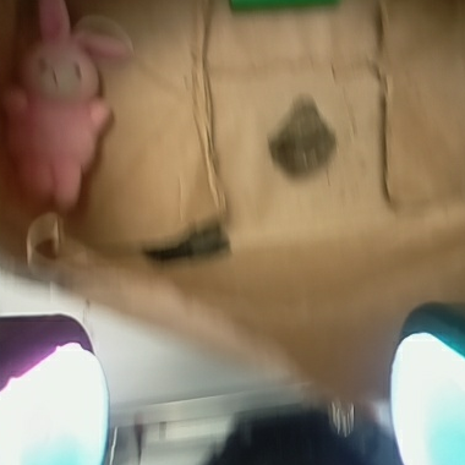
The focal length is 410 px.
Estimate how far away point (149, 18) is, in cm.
23.5
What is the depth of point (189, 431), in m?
0.240
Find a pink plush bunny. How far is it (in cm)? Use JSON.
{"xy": [58, 114], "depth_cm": 21.3}
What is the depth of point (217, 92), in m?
0.241
